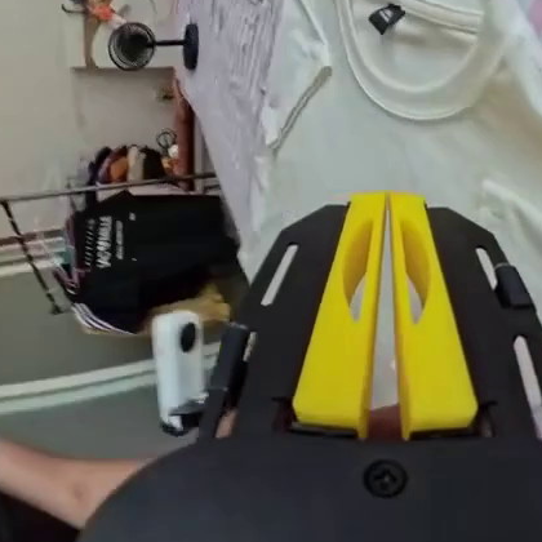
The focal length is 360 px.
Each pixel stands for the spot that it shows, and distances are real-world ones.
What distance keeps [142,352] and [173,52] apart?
1848 millimetres

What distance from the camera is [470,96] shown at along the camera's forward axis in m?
0.200

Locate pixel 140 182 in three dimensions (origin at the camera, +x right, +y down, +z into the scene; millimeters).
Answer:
(-790, -480, 2089)

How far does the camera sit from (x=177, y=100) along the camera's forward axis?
1827 millimetres

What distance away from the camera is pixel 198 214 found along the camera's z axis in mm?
1979

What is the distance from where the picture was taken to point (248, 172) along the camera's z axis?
0.876 metres

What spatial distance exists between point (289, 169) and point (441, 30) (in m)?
0.374

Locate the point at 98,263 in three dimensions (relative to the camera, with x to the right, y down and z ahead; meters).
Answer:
(-0.860, -0.006, 1.764)

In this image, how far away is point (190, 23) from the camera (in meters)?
1.342

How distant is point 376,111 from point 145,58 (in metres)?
1.441

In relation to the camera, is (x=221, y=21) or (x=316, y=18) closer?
(x=316, y=18)

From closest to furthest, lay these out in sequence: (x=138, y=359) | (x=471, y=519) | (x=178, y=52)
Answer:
1. (x=471, y=519)
2. (x=178, y=52)
3. (x=138, y=359)

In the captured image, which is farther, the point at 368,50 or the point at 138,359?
the point at 138,359

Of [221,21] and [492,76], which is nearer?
[492,76]

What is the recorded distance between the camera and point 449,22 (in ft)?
0.647

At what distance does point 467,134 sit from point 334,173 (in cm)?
22.0

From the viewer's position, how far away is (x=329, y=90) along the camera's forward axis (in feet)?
1.304

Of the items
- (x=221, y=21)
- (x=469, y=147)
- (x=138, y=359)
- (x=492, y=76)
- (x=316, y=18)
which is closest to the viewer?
(x=492, y=76)

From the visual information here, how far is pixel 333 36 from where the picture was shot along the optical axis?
0.361 metres

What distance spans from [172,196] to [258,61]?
147.2 cm

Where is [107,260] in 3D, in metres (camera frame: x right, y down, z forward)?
(-0.818, -0.027, 1.780)

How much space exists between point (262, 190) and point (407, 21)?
1.680 ft

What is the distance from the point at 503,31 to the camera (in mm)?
139
